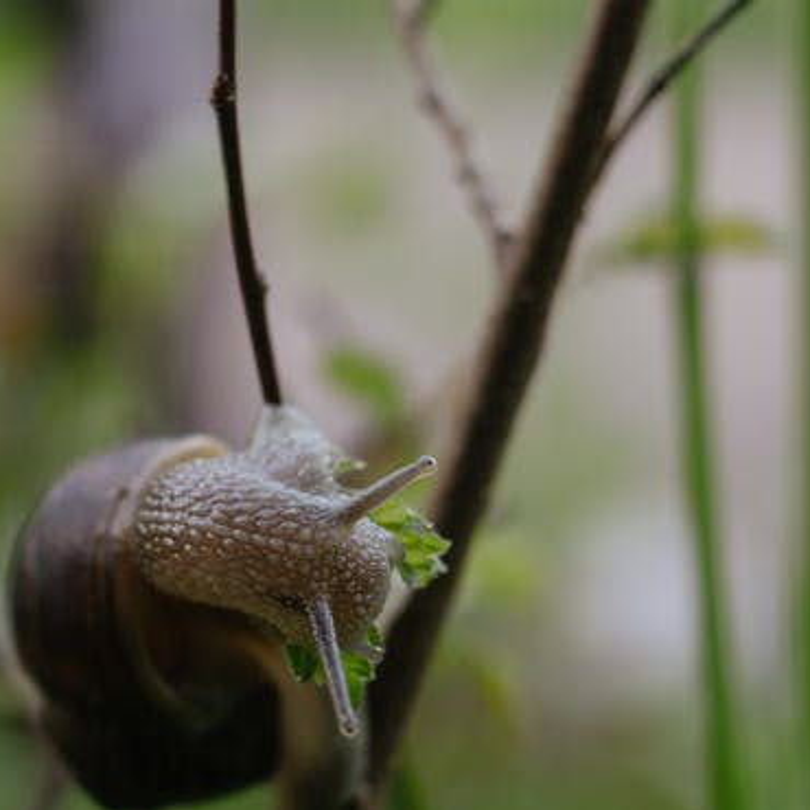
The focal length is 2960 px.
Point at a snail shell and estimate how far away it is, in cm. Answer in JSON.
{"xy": [195, 605], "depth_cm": 25.4}
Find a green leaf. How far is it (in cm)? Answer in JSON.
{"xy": [668, 239], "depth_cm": 28.9}
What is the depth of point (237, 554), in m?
0.245
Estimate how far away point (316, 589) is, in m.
0.231
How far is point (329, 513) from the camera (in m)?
0.236
